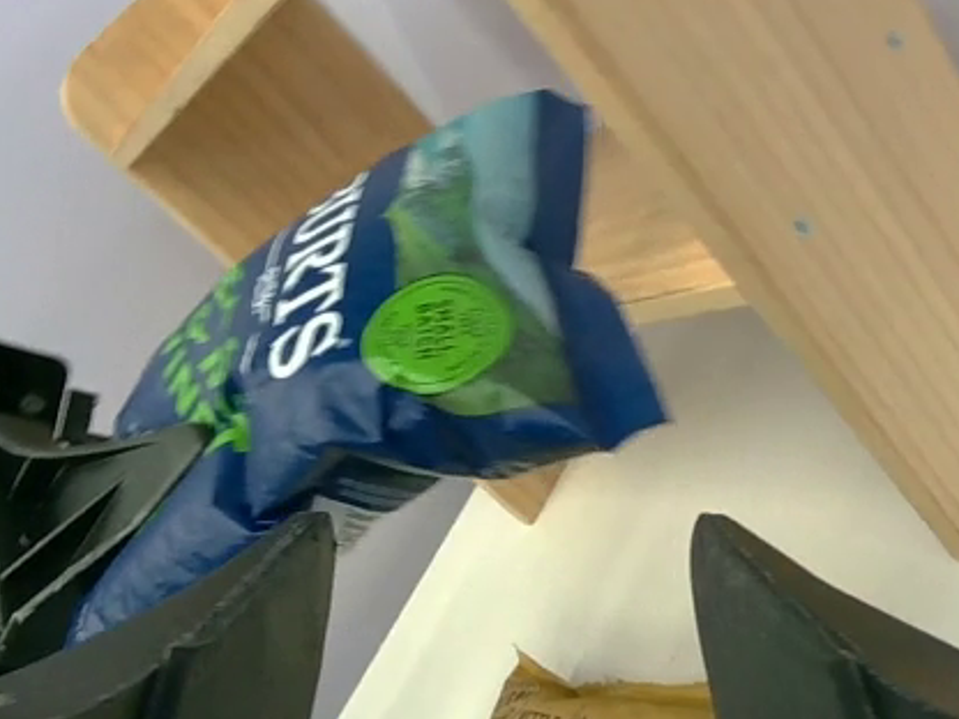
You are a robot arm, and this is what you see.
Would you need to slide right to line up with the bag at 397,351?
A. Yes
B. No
B.

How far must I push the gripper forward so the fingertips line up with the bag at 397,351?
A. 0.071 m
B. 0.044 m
B.

